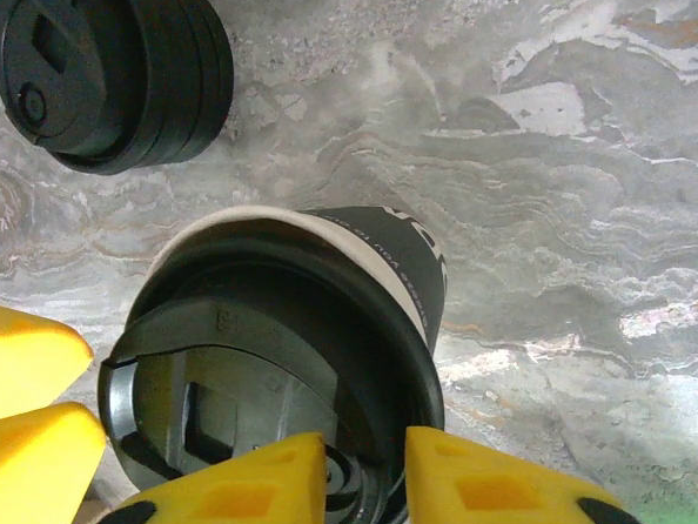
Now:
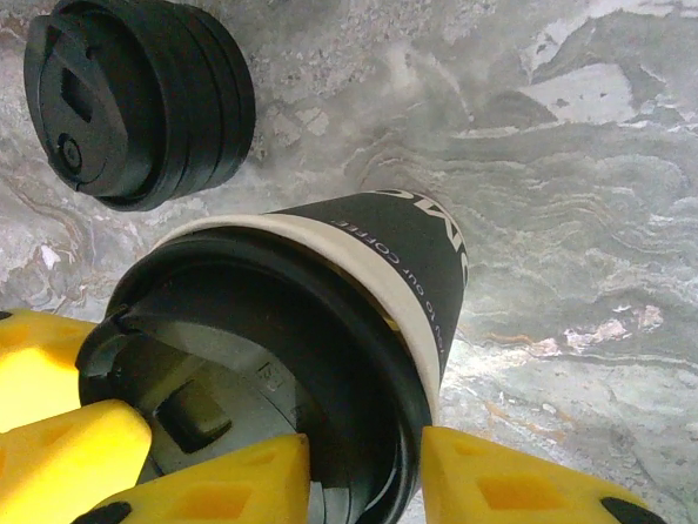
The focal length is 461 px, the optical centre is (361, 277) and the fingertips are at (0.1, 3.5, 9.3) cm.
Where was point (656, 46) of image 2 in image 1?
[606, 73]
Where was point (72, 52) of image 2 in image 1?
out of view
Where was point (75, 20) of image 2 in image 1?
out of view
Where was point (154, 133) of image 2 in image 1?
[132, 96]
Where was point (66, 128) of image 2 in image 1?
[32, 77]
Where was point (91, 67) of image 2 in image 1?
[74, 16]
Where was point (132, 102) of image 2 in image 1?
[115, 61]
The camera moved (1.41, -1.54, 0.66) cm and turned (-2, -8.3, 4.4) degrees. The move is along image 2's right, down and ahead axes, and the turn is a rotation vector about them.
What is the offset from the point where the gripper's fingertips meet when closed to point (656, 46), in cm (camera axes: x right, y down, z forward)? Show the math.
Match in image 1: (606, 73)
Lens distortion: small
With the camera's turn undone = (606, 73) rotated by (2, 8.3, -4.4) degrees = (685, 10)
Parallax in y = 10 - 46 = -36 px
Pixels from centre = 10 - 277 = -267 px
Depth = (focal length * move down - pixels from centre * move ahead) / parallax = (461 * (-1.54) - (-267) * 0.66) / (-36) = (-709.94 - (-176.22)) / (-36) = -533.72 / (-36) = 14.8 cm
Right of the camera ~ 9.6 cm
Down from the camera ~ -7.5 cm
Offset = (right, down, depth) - fingertips = (9.6, -7.5, 14.8) - (0.1, 3.5, 9.3) = (9.5, -11.0, 5.5) cm
If I closed now, would that point be between the fingertips? no
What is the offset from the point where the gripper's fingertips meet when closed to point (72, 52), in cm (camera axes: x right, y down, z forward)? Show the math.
Match in image 1: out of view, so can't triangulate
Estimated depth ~ 17.6 cm
Right of the camera ~ -11.2 cm
Down from the camera ~ -8.7 cm
Offset = (right, down, depth) - fingertips = (-11.2, -8.7, 17.6) - (0.1, 3.5, 9.3) = (-11.3, -12.2, 8.3) cm
If I closed now, would that point be between the fingertips? no
